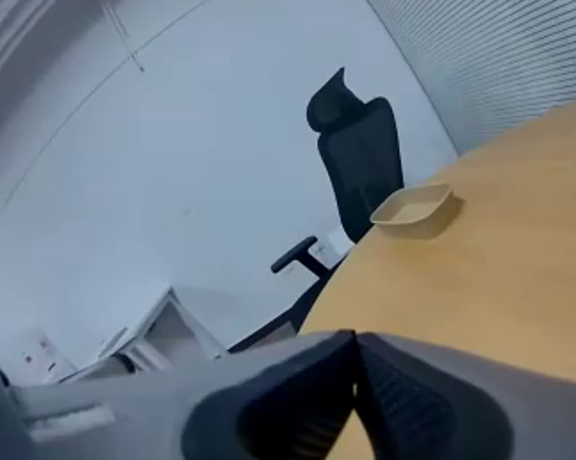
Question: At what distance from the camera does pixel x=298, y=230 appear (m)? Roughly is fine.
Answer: 1.9

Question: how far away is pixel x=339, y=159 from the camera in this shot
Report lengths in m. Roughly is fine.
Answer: 1.2

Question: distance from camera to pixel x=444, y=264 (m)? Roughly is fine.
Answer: 0.4

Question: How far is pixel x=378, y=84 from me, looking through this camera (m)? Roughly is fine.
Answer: 1.5

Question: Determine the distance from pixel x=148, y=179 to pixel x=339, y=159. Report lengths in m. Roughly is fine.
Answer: 1.4

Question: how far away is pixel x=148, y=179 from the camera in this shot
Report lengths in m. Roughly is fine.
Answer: 1.9

